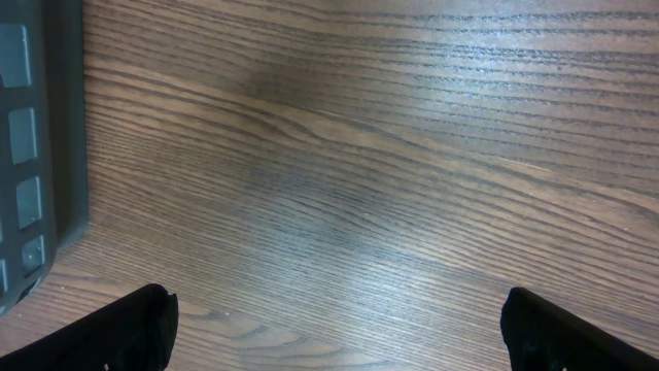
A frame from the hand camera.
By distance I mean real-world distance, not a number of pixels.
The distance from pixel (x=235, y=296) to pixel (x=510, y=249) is 0.19 m.
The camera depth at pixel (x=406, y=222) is 0.20 m.
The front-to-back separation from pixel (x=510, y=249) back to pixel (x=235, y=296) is 0.04 m.
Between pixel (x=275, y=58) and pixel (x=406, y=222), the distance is 0.12 m.
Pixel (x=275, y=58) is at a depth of 0.18 m.
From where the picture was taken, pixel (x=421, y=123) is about 0.18 m away.
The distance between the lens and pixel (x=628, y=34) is 0.15 m.
